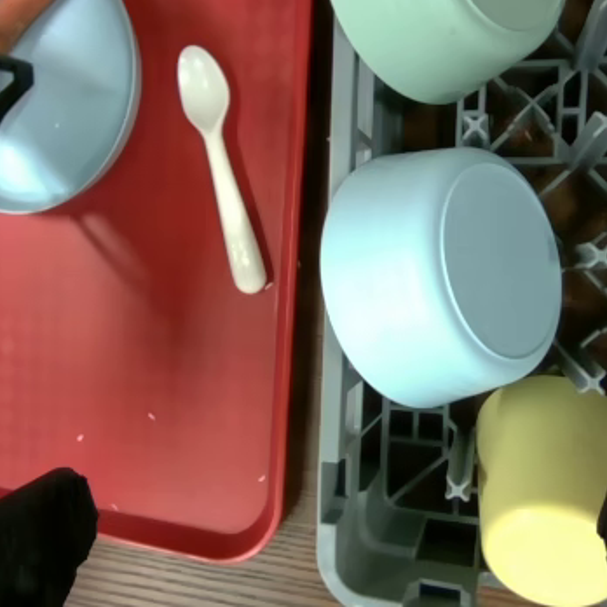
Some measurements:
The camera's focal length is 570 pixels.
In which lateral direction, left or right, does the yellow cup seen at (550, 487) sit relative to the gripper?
right

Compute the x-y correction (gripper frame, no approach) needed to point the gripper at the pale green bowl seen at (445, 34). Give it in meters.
Move 0.039 m right and 0.071 m up.

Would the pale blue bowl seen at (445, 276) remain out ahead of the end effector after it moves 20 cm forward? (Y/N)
N

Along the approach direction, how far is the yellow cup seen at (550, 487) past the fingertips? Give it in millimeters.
Around 103 mm to go.

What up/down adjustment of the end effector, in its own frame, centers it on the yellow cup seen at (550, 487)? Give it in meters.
You'd move 0.095 m down.

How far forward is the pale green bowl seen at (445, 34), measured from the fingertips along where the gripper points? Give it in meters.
Approx. 0.171 m.

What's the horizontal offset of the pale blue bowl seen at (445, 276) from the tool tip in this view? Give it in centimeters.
I'd say 3.6 cm right.

